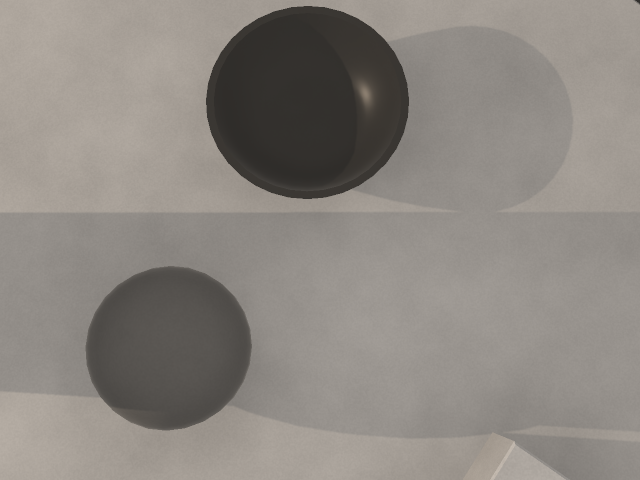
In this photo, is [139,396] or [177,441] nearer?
[139,396]

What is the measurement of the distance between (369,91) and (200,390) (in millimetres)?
136

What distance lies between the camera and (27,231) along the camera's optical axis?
28.3 cm

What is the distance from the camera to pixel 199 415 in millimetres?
232

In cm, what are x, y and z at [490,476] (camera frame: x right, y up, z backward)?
(5.8, -8.0, -23.7)

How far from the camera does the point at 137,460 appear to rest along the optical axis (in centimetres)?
26.7

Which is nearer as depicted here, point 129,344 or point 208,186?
point 129,344

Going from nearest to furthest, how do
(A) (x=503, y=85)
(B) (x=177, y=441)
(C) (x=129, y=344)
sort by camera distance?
(C) (x=129, y=344) < (B) (x=177, y=441) < (A) (x=503, y=85)

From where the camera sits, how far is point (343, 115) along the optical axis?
0.29m

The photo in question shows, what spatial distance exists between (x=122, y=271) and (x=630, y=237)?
20.4 centimetres

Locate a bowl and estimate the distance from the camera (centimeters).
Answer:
(307,102), 28.8 centimeters

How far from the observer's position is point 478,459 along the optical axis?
26.2 centimetres

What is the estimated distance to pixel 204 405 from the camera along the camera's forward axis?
0.751ft

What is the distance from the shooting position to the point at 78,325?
27.6 centimetres

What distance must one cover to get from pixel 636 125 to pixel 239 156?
16.4 centimetres

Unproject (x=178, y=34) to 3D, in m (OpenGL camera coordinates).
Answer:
(-0.060, 0.087, -0.297)

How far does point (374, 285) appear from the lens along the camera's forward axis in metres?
0.28

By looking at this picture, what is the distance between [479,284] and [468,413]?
5.0 cm
